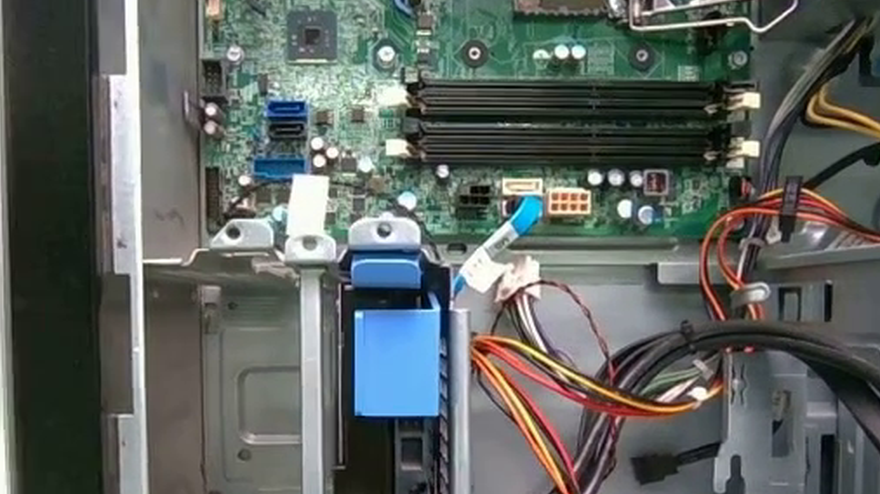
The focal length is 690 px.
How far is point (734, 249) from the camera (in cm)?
30.6
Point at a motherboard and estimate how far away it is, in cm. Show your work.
Location: (449, 63)
Opposite edges: (202, 77), (746, 77)
Size in the image = 746 - 202 = 544 px
True size: about 23.9 cm
Distance = focal length * true size / size in the image = 690 * 23.9 / 544 = 30.3 cm
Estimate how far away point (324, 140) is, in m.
0.298
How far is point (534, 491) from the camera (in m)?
0.324
